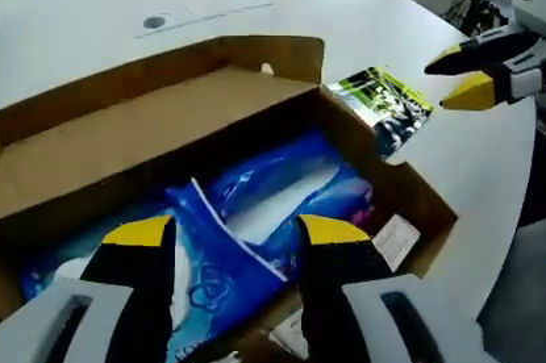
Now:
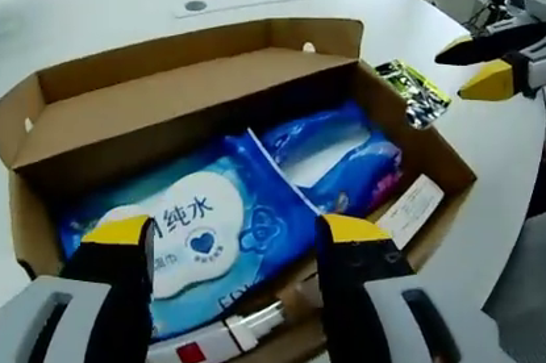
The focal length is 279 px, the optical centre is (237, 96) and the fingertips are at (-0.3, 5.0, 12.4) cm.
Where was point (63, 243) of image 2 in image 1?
[26, 294]
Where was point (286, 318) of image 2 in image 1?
out of view
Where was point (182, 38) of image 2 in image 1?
[136, 66]
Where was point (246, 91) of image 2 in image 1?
[198, 135]
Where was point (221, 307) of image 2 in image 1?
[176, 359]
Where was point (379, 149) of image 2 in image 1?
[344, 189]
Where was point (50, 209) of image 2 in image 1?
[10, 263]
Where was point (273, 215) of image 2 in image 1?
[221, 272]
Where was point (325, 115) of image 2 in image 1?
[281, 154]
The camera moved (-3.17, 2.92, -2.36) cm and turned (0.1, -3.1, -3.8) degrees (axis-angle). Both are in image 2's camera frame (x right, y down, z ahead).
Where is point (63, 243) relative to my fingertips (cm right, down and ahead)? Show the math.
Same point in image 1: (26, 294)
Lens distortion: too large to triangulate
Depth by eye: about 14.9 cm
Right of the camera: about -12.3 cm
Down from the camera: about 10.5 cm
From the fingertips = (right, down, depth) - fingertips = (-12.3, 10.5, 14.9) - (-0.3, 5.0, 12.4) = (-12.0, 5.5, 2.5) cm
Between the fingers? no
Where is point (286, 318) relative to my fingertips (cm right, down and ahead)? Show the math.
Same point in image 1: out of view, so can't triangulate
Depth by eye: about 13.9 cm
Right of the camera: about 3.2 cm
Down from the camera: about 14.7 cm
From the fingertips = (right, down, depth) - fingertips = (3.2, 14.7, 13.9) - (-0.3, 5.0, 12.4) = (3.5, 9.7, 1.5) cm
Between the fingers? no
